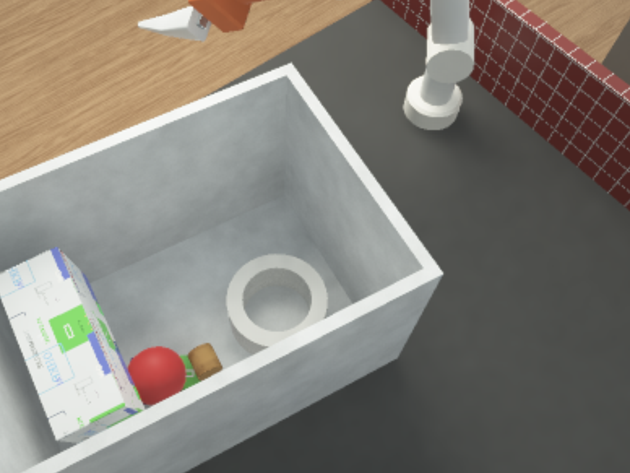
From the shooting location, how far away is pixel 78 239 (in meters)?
0.661

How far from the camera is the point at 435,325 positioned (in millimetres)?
744

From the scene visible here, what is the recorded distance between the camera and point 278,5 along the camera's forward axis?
2.300 meters

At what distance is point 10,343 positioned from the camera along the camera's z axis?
2.131 feet

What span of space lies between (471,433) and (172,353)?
1.079ft

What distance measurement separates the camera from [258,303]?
74.1 cm

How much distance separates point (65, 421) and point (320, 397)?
271 millimetres

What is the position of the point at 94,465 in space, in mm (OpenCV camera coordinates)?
(-167, 174, 470)

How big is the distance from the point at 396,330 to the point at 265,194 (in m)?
0.266

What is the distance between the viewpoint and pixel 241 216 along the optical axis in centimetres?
79.6

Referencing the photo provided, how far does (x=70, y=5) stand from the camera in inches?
88.69

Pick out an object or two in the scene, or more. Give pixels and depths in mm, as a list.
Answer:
- box [67,347]: 548 mm
- cylinder [205,361]: 673 mm

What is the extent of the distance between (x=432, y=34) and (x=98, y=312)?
1.628ft

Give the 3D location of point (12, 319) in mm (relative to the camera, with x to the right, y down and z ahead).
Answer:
(-271, 74, 554)

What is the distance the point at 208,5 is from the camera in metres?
0.653
